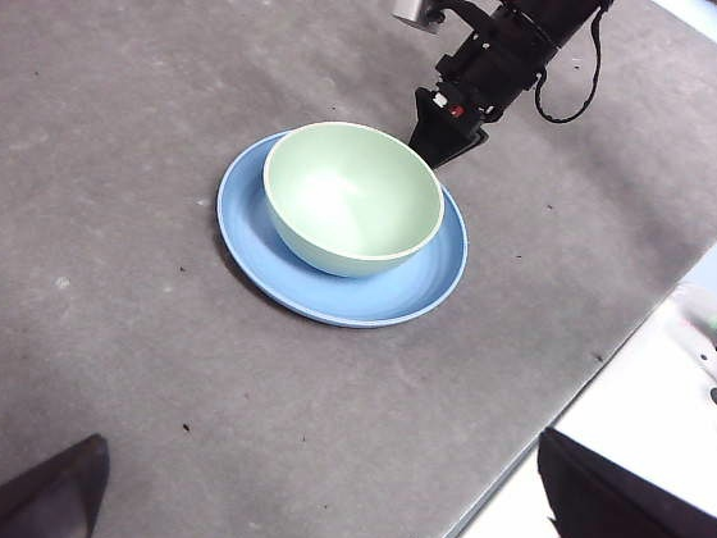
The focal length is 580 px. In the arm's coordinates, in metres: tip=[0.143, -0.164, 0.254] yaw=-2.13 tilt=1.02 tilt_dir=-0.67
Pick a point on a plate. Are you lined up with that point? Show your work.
Plate: at (292, 272)
Going straight down, the gripper lands: below the image
Offset right in the image ≈ 0.012 m
Offset up in the image ≈ 0.234 m
Image right, in the arm's axes = (cos(yaw), sin(yaw)) = (cos(-2.13), sin(-2.13)) = (-0.531, -0.848)
Image up, in the arm's axes = (-sin(yaw), cos(yaw)) = (0.848, -0.531)
Move = offset right * image right + offset up * image up = 0.012 * (-0.531, -0.848) + 0.234 * (0.848, -0.531) = (0.192, -0.134) m
New position = tip + move = (0.143, -0.164) + (0.192, -0.134) = (0.335, -0.298) m
Distance to move = sqrt(0.192^2 + (-0.134)^2) = 0.234 m
Lined up (within 0.02 m)? 0.234 >= 0.02, so no
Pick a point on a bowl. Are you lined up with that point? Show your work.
Bowl: at (354, 192)
Going straight down, the gripper lands: below the image
Offset right in the image ≈ 0.058 m
Offset up in the image ≈ 0.318 m
Image right, in the arm's axes = (cos(yaw), sin(yaw)) = (cos(-2.13), sin(-2.13)) = (-0.531, -0.848)
Image up, in the arm's axes = (-sin(yaw), cos(yaw)) = (0.848, -0.531)
Move = offset right * image right + offset up * image up = 0.058 * (-0.531, -0.848) + 0.318 * (0.848, -0.531) = (0.239, -0.218) m
New position = tip + move = (0.143, -0.164) + (0.239, -0.218) = (0.382, -0.382) m
Distance to move = sqrt(0.239^2 + (-0.218)^2) = 0.323 m
Lined up (within 0.02 m)? 0.323 >= 0.02, so no
